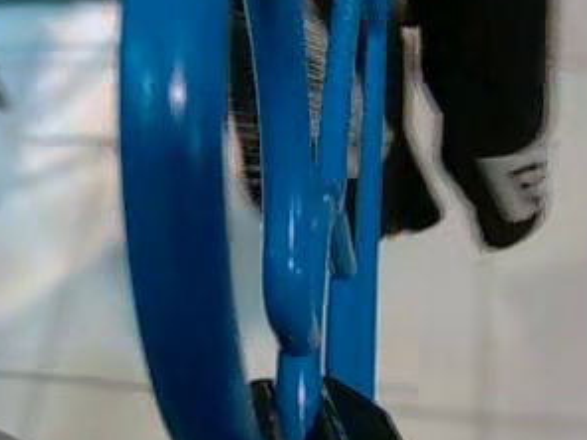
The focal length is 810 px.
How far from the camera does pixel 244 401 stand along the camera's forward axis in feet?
0.221

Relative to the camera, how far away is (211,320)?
0.201 ft

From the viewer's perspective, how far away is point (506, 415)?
875 millimetres

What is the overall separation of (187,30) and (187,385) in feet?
0.089

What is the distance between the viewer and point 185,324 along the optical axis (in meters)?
0.061

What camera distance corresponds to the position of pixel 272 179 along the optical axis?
102mm

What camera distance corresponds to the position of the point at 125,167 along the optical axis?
6.1 centimetres

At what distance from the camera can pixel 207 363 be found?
0.062m

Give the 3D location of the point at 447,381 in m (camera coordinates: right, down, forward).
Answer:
(0.170, 0.180, 0.896)

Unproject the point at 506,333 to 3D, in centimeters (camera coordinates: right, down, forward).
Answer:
(24.0, 13.0, 92.1)

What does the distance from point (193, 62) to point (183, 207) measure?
11mm

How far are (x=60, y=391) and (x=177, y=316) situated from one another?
99.5 centimetres

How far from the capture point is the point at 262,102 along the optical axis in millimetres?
101

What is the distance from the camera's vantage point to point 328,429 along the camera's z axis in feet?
0.278

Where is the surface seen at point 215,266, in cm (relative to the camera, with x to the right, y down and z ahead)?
(-0.6, 0.4, 6.1)

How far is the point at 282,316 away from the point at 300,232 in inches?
0.53
